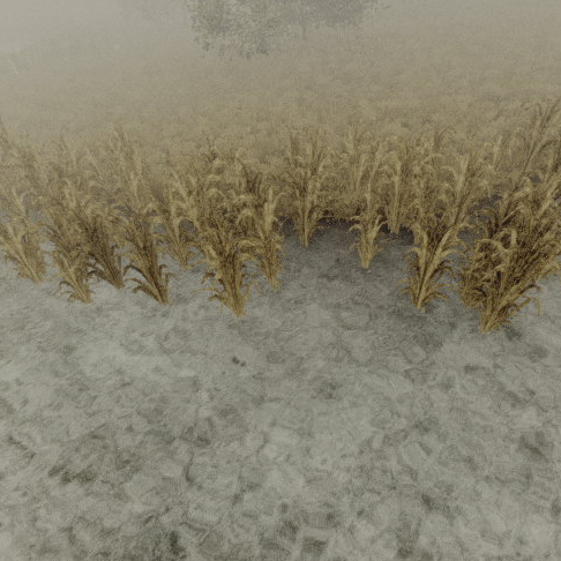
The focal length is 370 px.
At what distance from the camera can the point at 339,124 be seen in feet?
39.2

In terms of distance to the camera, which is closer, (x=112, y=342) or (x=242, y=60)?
(x=112, y=342)

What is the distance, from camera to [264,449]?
15.1ft

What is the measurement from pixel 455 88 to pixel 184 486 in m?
16.6

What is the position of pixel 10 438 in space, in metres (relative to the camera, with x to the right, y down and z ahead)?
(-3.78, 2.22, 4.97)

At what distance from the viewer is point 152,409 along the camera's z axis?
5.16 meters

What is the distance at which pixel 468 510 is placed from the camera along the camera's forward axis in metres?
3.96

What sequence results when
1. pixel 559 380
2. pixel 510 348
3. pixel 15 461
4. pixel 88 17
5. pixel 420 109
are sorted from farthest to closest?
pixel 88 17
pixel 420 109
pixel 510 348
pixel 559 380
pixel 15 461

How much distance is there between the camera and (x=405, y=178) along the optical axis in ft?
23.5

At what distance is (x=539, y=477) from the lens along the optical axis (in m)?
4.18

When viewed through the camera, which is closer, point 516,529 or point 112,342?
point 516,529

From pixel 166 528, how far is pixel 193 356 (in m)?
2.44

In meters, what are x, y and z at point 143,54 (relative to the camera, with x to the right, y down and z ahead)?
(-9.68, -15.82, 26.68)

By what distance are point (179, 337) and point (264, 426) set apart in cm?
224

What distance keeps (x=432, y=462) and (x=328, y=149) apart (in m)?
5.81

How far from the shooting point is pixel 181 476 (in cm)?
442

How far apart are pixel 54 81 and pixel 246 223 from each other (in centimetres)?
2219

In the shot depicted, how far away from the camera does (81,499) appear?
14.1 feet

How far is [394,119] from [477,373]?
9971mm

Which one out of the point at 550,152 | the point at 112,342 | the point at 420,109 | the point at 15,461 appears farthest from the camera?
the point at 420,109

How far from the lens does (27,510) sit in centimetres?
423

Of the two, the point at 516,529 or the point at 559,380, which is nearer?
the point at 516,529
